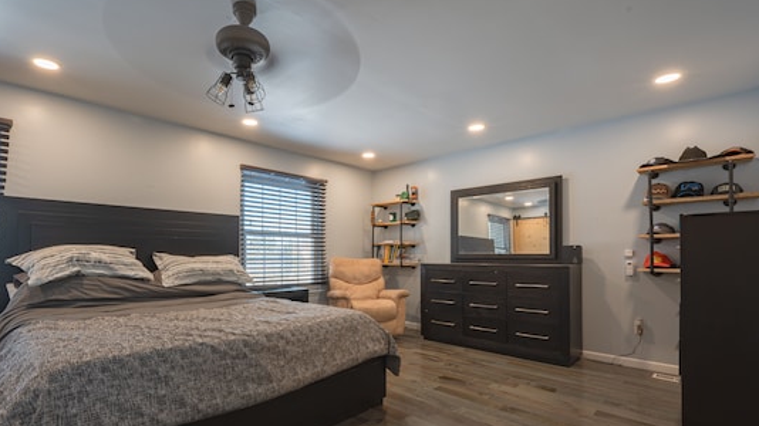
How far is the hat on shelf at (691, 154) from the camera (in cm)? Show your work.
Edge pixels: (678, 159), (707, 156)
Physical size ≈ 24.4 cm
Size in the image = √((707 − 678)² + (159 − 156)²) = 29 px
Focal length ≈ 370 px
Depth = focal length × physical size ÷ size in the image = 370 × 24.4 ÷ 29 = 311.3 cm
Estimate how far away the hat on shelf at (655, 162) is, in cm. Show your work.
Edge pixels: (639, 166), (675, 161)
Physical size ≈ 31.9 cm
Size in the image = √((675 − 639)² + (166 − 161)²) = 36 px
Depth = focal length × physical size ÷ size in the image = 370 × 31.9 ÷ 36 = 327.9 cm
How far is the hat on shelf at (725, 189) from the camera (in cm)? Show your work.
Edge pixels: (710, 191), (743, 189)
Physical size ≈ 26.1 cm
Size in the image = √((743 − 710)² + (191 − 189)²) = 33 px
Depth = focal length × physical size ÷ size in the image = 370 × 26.1 ÷ 33 = 292.6 cm
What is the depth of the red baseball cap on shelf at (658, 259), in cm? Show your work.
Edge pixels: (643, 263), (674, 262)
Physical size ≈ 27.9 cm
Size in the image = √((674 − 643)² + (263 − 262)²) = 31 px
Depth = focal length × physical size ÷ size in the image = 370 × 27.9 ÷ 31 = 333.0 cm
